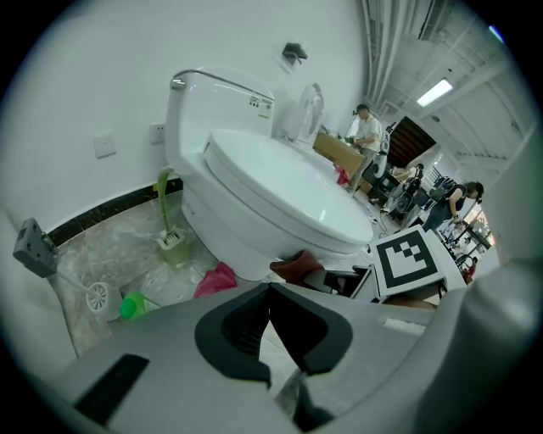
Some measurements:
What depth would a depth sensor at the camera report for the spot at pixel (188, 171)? 276 millimeters
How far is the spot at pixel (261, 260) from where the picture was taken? 424 millimeters
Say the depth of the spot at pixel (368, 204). 2324 millimeters
